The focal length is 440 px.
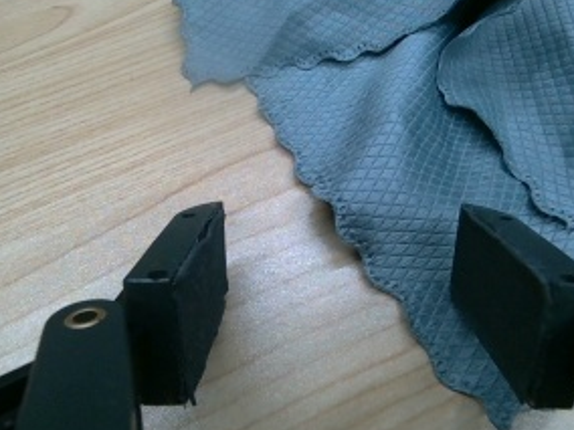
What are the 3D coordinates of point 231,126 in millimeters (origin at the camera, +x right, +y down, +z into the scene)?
(-17, -27, 133)

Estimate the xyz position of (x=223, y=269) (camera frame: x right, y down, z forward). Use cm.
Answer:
(-1.4, 1.2, 9.8)

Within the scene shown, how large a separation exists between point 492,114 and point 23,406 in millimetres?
125

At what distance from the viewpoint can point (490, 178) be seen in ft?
0.360

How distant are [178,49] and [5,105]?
5.8cm

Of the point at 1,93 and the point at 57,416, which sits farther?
the point at 1,93

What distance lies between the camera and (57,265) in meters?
0.110

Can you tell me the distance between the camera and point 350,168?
0.113 meters

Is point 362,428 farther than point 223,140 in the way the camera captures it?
No

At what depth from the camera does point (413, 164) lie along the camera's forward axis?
0.104 metres

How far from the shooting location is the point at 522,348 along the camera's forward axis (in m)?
0.068

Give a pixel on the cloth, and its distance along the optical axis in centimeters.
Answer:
(433, 122), 12.2 centimeters

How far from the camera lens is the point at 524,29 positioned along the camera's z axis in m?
0.120

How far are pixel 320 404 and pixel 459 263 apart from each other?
0.042 metres

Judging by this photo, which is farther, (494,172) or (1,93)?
(1,93)

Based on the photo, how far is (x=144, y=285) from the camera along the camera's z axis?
0.212ft

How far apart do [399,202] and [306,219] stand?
26 millimetres

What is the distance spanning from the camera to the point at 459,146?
12.3cm
